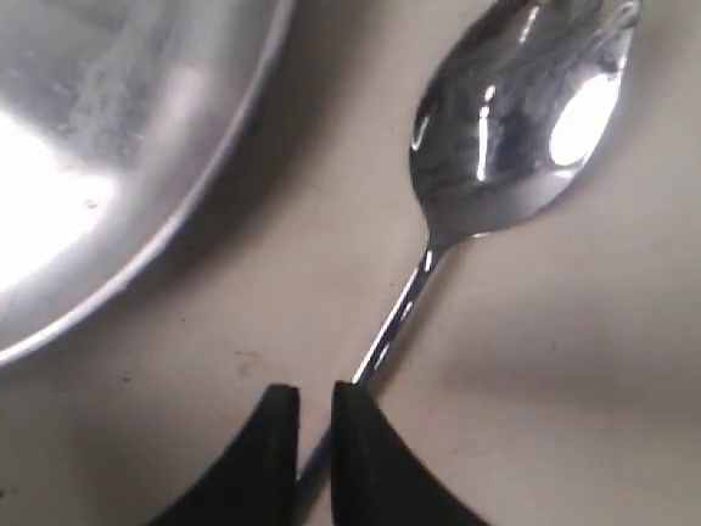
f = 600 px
**Question:** Which way is the silver spoon near (528, 110) from the gripper, left or right?
Options: right | left
**Answer:** right

**Question:** What is the full left/right, up/down, forward/back move of the jaws toward the round steel plate near (55, 160)?
Options: 0.063 m right / 0.045 m up / 0.045 m forward | 0.063 m left / 0.045 m down / 0.045 m forward | 0.063 m left / 0.045 m up / 0.045 m forward | 0.063 m right / 0.045 m down / 0.045 m forward
**Answer:** 0.063 m left / 0.045 m up / 0.045 m forward

**Question:** Tell me whether the jaws would still fall short of the silver spoon near (528, 110) once pushed 0.02 m along their axis.
Options: Yes | No
**Answer:** Yes

